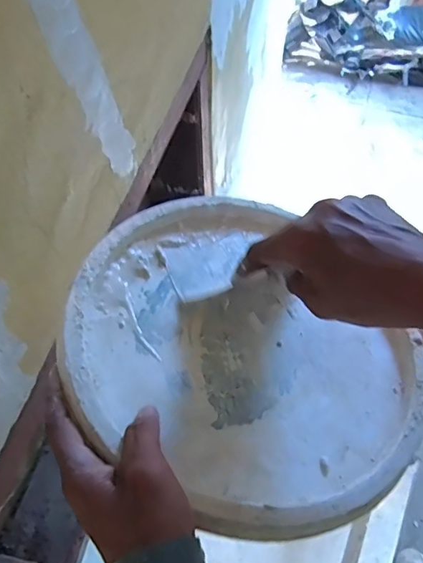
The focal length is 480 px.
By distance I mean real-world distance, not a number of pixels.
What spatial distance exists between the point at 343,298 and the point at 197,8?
49.4 centimetres

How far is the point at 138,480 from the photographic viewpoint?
0.279 m

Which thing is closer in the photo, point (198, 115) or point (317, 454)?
point (317, 454)

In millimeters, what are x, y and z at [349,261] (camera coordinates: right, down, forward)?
(83, -12, 287)

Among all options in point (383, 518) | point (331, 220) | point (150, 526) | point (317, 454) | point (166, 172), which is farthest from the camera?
point (383, 518)

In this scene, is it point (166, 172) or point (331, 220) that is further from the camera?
point (166, 172)

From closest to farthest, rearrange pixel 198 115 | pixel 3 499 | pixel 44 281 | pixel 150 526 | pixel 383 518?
pixel 150 526 < pixel 44 281 < pixel 3 499 < pixel 198 115 < pixel 383 518

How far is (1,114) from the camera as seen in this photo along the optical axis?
311 mm

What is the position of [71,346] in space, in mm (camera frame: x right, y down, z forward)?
(-100, 46, 349)

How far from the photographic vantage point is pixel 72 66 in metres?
0.376

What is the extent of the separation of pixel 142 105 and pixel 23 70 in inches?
8.03

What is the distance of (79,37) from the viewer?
0.378 meters

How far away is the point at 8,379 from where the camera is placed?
1.236ft

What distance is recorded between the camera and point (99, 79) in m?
0.423

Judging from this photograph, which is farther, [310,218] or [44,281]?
[44,281]

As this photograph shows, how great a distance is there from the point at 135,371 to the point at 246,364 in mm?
88

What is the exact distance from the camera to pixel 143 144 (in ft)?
1.775

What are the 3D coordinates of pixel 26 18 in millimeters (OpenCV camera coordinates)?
(-117, -167, 315)

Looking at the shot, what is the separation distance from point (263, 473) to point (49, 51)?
0.330m

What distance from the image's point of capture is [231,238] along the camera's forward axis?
1.527 feet

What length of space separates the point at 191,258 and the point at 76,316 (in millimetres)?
123

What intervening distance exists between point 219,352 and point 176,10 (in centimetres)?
40.0

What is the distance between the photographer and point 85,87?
15.80 inches
